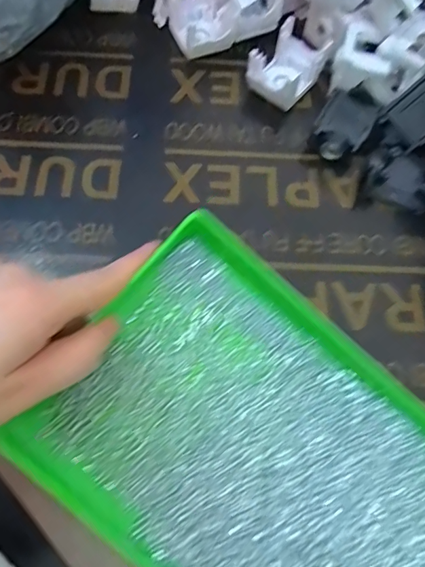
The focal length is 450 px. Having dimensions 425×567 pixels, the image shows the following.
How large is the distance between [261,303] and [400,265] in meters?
0.14

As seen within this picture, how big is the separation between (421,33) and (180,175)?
213mm

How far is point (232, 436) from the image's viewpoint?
0.792ft

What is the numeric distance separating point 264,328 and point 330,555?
0.12 metres

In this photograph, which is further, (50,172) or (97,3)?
(97,3)

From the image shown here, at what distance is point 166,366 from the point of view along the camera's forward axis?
0.24 meters

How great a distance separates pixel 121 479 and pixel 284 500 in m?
0.09

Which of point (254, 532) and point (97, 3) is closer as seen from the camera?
point (254, 532)

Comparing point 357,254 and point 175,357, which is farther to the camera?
point 357,254

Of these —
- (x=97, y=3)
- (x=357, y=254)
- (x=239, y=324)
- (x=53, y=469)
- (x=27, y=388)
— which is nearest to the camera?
(x=27, y=388)

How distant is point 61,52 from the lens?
388mm

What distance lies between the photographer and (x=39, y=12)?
333mm

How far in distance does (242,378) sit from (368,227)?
18.0 centimetres

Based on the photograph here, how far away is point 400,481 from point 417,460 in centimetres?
1.6

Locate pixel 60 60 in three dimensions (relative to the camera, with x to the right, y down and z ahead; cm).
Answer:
(-13.2, -19.3, 38.6)

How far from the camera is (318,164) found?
1.204 ft

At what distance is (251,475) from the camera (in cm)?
23.7

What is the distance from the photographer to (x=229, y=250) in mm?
250

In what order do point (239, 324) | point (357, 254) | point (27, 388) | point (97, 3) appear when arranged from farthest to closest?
point (97, 3), point (357, 254), point (239, 324), point (27, 388)

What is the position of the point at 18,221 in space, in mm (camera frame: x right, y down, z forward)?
(-144, -46, 331)

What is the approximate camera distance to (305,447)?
0.25m

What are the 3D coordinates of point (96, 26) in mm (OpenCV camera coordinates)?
(-103, -229, 399)

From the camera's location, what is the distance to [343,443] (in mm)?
251
